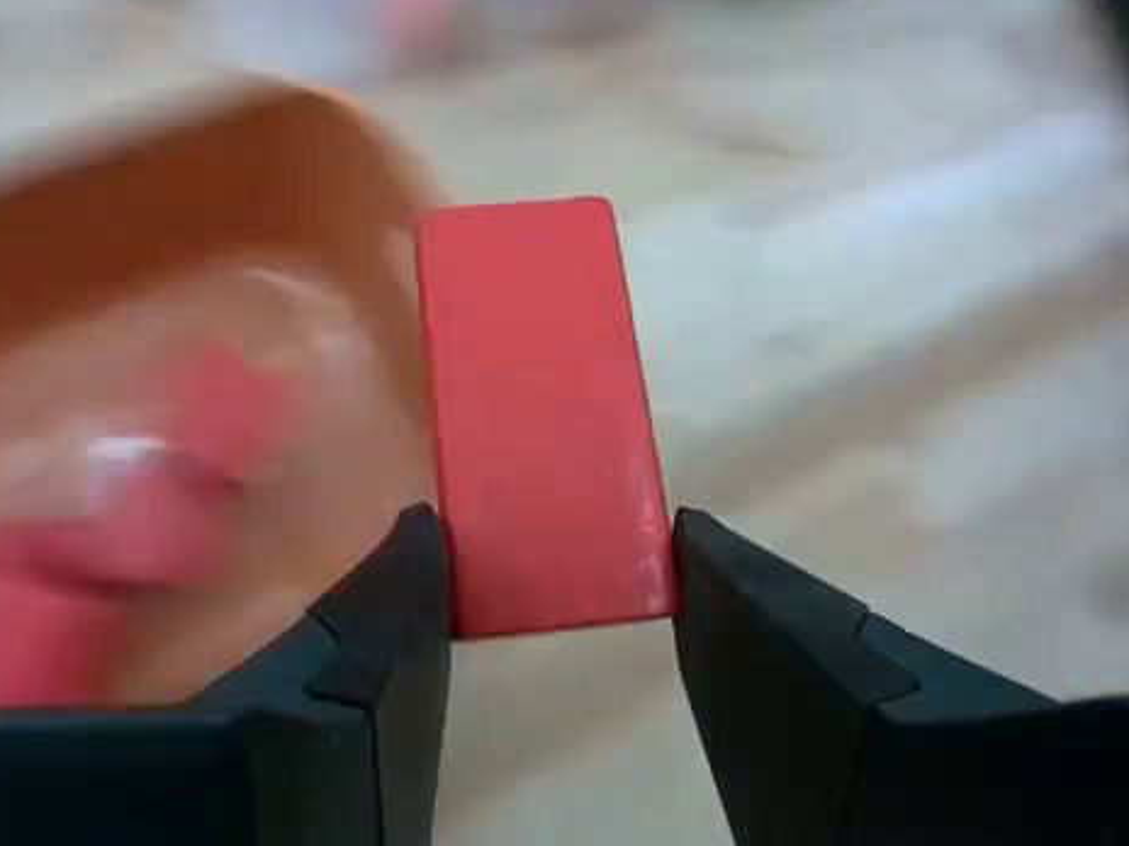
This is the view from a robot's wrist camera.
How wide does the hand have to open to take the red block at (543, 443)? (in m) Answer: ~0.03m.
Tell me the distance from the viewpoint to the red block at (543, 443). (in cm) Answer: ~10cm.
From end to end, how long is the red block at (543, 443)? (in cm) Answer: ~6cm.
